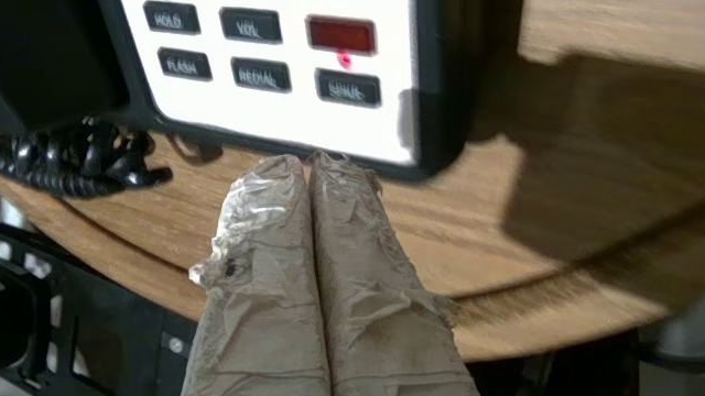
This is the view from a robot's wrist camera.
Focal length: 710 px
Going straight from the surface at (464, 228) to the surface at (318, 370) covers 4.6 inches.
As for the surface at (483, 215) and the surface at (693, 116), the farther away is the surface at (483, 215).
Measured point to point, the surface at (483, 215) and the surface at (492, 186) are 0.3 inches apart.
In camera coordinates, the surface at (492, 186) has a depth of 7.3 inches.
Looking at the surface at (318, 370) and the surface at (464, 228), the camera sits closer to the surface at (318, 370).
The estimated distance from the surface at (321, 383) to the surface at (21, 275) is 22.9 inches.
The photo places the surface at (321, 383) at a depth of 3.1 inches.
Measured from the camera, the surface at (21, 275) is 23.0 inches away.
